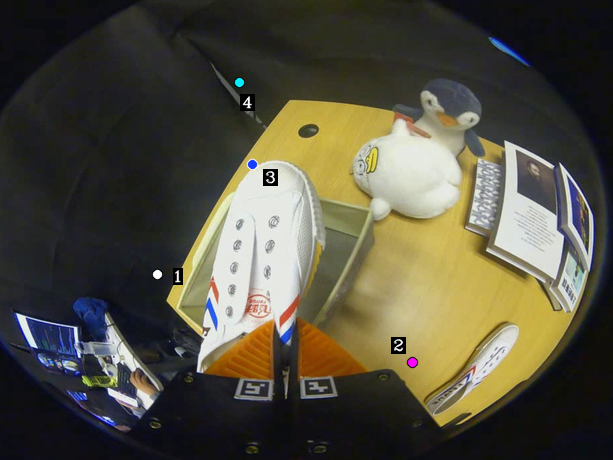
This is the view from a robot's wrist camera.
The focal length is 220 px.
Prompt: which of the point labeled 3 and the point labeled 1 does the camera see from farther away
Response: The point labeled 1.

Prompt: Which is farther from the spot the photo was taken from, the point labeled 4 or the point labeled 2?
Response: The point labeled 4.

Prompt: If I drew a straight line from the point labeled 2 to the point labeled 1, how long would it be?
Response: 99.7 cm.

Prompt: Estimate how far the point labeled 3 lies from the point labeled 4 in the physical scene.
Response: 45.6 cm.

